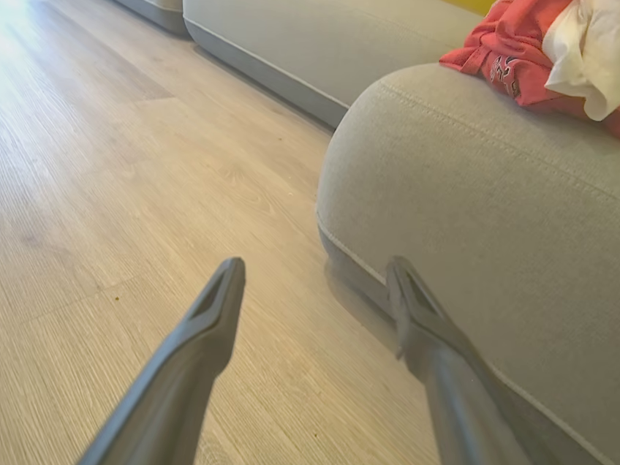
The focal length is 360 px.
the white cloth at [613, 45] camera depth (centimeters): 29.7
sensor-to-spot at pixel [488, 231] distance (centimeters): 36.0
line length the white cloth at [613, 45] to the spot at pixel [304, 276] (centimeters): 49.9
